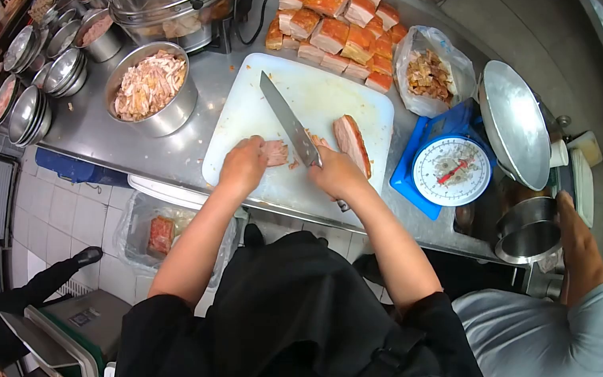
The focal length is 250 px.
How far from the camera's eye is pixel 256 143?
43.0 cm

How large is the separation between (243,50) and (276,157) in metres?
0.329

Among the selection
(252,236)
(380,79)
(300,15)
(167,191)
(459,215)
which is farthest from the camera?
(252,236)

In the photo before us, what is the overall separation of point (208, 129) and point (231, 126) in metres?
0.077

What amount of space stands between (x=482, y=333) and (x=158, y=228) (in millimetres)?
1524

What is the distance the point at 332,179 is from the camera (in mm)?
382

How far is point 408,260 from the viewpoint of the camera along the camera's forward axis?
0.337 meters

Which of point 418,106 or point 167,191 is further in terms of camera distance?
point 167,191

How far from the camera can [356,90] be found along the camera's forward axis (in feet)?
1.863

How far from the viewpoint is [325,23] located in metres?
0.484

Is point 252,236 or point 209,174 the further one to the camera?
point 252,236

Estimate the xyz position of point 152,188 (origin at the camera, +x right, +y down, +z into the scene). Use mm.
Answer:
(-643, -7, 916)

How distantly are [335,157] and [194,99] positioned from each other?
0.351 m

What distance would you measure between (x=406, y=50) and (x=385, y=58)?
0.070 metres

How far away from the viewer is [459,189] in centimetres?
52.1

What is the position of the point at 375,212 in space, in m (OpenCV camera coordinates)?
(0.113, 0.036, 0.361)

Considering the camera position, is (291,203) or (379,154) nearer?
(291,203)

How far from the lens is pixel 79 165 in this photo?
0.685 m

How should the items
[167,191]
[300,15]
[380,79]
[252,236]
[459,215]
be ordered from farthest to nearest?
[252,236]
[459,215]
[167,191]
[380,79]
[300,15]

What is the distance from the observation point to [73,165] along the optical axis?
2.230 feet

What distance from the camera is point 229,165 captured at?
399 millimetres

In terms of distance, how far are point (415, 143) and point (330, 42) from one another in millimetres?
336

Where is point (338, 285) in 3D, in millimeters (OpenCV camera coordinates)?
(49, 127, 300)
